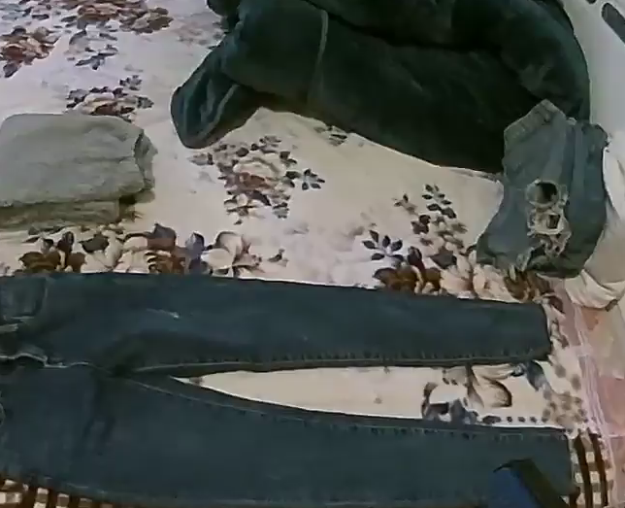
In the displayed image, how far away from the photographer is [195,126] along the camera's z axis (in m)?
1.122

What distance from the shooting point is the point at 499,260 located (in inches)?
38.89

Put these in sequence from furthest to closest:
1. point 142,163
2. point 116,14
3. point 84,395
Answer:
point 116,14 → point 142,163 → point 84,395

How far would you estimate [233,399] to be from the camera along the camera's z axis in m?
0.771

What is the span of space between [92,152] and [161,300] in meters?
0.308

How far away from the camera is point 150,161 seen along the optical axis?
106.3 cm

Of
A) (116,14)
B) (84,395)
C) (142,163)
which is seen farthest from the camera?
(116,14)

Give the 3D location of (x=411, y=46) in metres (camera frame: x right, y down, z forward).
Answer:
(0.209, -0.421, 1.122)

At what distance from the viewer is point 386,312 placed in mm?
896

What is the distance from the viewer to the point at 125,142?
38.85 inches

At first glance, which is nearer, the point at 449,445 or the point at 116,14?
the point at 449,445

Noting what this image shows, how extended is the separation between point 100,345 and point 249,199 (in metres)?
0.383

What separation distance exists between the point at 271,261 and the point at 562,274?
518 mm

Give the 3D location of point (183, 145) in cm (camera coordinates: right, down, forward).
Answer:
(-25.1, -21.7, 111.5)

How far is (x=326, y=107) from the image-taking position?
1135 millimetres

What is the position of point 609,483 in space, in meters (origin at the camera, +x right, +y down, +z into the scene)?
(0.445, 0.323, 0.725)

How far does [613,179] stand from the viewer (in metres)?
0.913

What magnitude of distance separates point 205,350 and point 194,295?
0.103m

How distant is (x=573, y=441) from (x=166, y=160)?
2.844 ft

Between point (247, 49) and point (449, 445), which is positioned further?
point (247, 49)

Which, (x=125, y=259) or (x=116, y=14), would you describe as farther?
(x=116, y=14)

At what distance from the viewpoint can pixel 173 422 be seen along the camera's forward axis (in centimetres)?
73.9

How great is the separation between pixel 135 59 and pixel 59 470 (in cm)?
98.8
